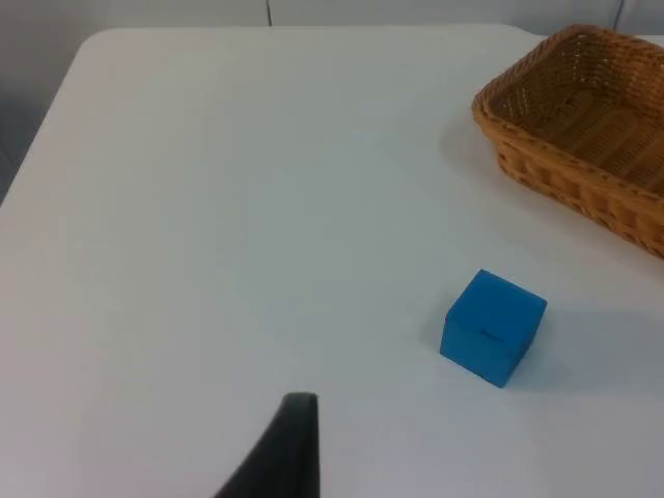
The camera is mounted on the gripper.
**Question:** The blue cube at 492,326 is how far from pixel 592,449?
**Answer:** 4 in

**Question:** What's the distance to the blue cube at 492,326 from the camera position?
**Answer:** Approximately 16 in.

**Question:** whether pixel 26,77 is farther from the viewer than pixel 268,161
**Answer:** Yep

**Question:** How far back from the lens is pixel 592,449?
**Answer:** The camera is 16 in from pixel 592,449.

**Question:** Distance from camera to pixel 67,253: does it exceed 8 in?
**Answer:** Yep

